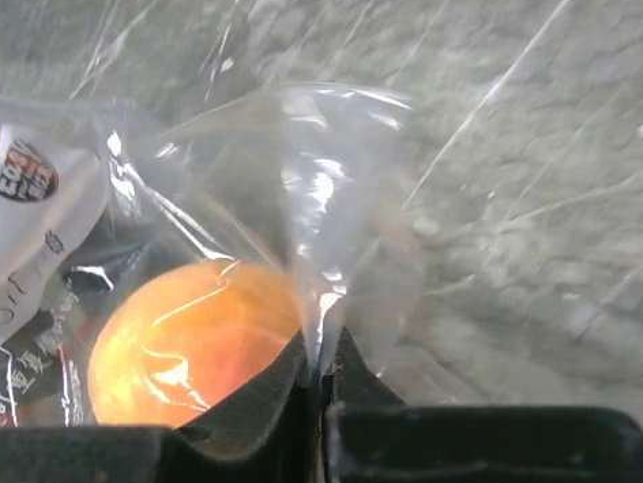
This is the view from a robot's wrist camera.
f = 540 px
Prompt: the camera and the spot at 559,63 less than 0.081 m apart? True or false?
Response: false

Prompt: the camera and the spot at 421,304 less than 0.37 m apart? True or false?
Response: true

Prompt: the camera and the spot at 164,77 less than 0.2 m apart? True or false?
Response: false

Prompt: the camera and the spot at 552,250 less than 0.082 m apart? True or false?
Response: false

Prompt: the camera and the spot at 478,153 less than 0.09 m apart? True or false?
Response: false

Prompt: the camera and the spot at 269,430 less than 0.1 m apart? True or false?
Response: true

